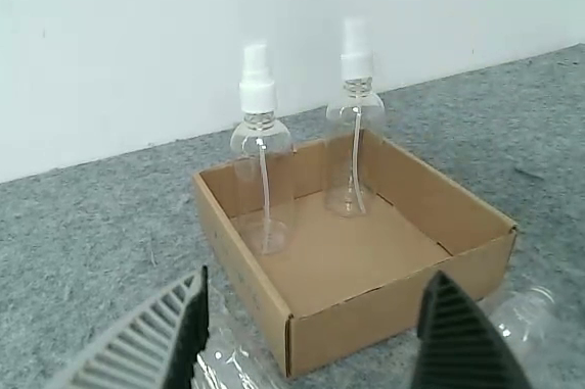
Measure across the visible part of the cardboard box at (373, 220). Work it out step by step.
Real size ≈ 16.7 cm
Opposite edges: (231, 282), (457, 184)
Apparent size = sqrt((457 - 231)^2 + (282 - 184)^2) = 246 px
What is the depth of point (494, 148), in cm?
45.2
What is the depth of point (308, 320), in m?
0.23
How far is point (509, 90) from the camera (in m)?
0.56
